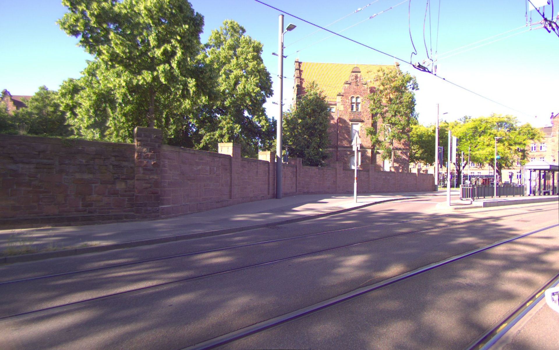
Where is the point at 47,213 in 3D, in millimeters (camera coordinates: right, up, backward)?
(-6235, -927, -7638)

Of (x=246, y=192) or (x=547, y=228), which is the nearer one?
(x=547, y=228)

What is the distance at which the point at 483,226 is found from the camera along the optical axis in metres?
9.20

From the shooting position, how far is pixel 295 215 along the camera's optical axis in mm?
10420

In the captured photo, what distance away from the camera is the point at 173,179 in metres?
9.70

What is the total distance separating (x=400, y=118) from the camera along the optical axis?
44.4 m

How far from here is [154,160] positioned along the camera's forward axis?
29.4 feet

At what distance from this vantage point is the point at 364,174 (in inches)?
1073

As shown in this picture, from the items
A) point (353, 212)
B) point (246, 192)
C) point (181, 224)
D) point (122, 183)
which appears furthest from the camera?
point (246, 192)

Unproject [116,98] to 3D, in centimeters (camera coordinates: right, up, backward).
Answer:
(-859, 392, -1491)

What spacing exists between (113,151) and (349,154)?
126 feet

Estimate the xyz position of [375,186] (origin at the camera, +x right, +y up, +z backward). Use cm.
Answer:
(933, -91, -2844)

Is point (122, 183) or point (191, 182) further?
point (191, 182)

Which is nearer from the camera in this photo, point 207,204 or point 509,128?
point 207,204

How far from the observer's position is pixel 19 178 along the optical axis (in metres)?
7.34

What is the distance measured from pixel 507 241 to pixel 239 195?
10153mm

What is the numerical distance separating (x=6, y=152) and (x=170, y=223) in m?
4.29

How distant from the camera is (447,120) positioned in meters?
54.8

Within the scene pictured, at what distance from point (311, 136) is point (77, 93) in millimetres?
17279

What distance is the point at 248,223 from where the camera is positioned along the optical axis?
8.66 metres

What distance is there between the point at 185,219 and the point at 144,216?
1.27 meters

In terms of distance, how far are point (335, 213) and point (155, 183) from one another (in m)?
6.99

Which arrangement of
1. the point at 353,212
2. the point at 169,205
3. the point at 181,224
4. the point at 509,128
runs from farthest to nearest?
the point at 509,128
the point at 353,212
the point at 169,205
the point at 181,224
